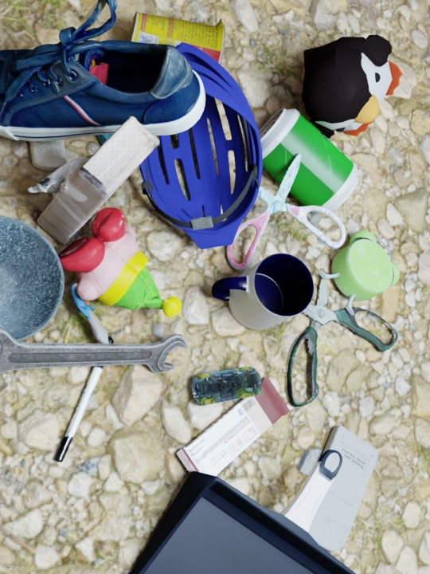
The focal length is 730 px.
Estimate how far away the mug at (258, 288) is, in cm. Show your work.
Edge pixels: (230, 311), (311, 272)
Real size across the line of sight: about 11.2 cm
Size in the image = sqrt((311 - 230)^2 + (311 - 272)^2) = 90 px
Distance from the camera = focal length * real size / size in the image = 730 * 11.2 / 90 = 90.8 cm
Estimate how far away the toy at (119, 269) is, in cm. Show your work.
Edge pixels: (103, 207), (175, 316)
Real size across the line of sight: about 14.9 cm
Size in the image = sqrt((175 - 103)^2 + (316 - 207)^2) = 131 px
Distance from the camera = focal length * real size / size in the image = 730 * 14.9 / 131 = 83.0 cm
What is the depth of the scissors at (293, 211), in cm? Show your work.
Edge pixels: (230, 266), (326, 208)
Real size across the line of sight: about 14.5 cm
Size in the image = sqrt((326 - 230)^2 + (266 - 208)^2) = 112 px
Distance from the camera = focal length * real size / size in the image = 730 * 14.5 / 112 = 94.5 cm
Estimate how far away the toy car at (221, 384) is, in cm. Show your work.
Edge pixels: (191, 391), (261, 379)
Real size across the line of sight: about 8.8 cm
Size in the image = sqrt((261 - 191)^2 + (391 - 379)^2) = 71 px
Distance from the camera = focal length * real size / size in the image = 730 * 8.8 / 71 = 90.5 cm
